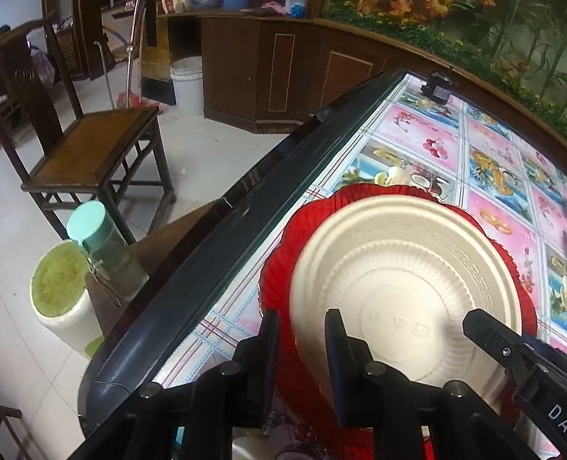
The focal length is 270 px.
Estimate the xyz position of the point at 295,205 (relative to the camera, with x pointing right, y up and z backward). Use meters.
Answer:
(0.010, 0.021, -0.233)

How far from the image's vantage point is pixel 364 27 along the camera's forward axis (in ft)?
3.252

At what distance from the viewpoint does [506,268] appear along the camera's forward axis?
12.9 cm

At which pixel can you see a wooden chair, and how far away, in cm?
[93, 145], 68.4 cm

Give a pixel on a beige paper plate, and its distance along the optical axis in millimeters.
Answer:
(408, 295), 157 millimeters

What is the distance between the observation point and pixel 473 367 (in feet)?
0.383

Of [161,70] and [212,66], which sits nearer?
[212,66]

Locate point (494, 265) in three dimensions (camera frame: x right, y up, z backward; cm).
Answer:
(13.3, -2.1, -13.5)

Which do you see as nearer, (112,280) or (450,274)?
(450,274)

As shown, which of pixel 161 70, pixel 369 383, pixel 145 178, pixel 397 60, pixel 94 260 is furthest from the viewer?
pixel 161 70

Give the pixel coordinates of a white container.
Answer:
(60, 295)

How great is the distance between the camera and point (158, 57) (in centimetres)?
151.8

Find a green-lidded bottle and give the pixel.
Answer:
(101, 241)

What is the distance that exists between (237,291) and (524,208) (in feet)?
1.312

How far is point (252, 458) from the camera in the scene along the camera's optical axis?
10.9 cm

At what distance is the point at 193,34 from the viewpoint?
4.771 feet

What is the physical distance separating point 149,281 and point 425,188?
284mm

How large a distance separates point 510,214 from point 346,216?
28.4cm

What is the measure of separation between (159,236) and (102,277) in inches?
8.02

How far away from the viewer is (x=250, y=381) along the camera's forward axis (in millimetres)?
74

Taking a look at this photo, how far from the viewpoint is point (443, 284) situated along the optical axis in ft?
0.513
